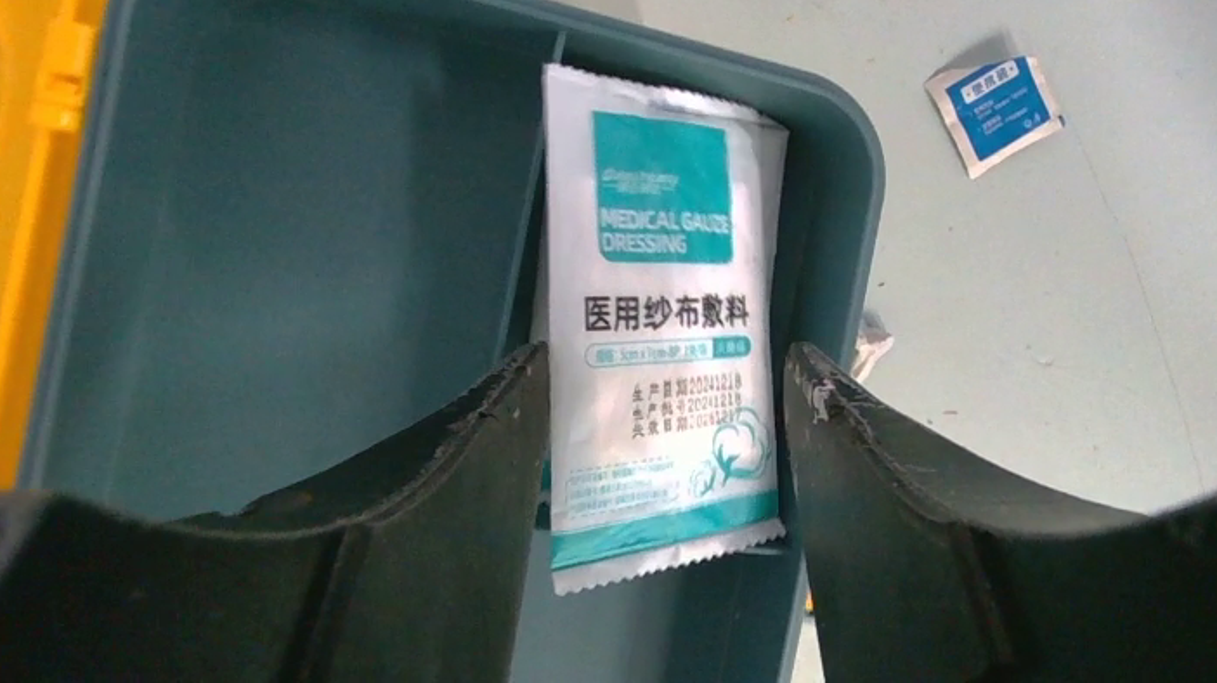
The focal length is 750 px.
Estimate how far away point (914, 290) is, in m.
0.322
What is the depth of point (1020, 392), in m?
0.339
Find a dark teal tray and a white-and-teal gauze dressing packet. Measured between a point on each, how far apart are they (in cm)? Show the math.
Dark teal tray: pixel (279, 233), depth ≈ 16.0 cm
White-and-teal gauze dressing packet: pixel (661, 285), depth ≈ 16.3 cm
Difference in the image plane ≈ 8.3 cm
Depth difference = 16.3 − 16.0 = 0.3 cm
Total distance = √(difference in the image plane² + depth difference²) = √(8.3² + 0.3²) = 8.3 cm
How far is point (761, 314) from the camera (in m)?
0.178
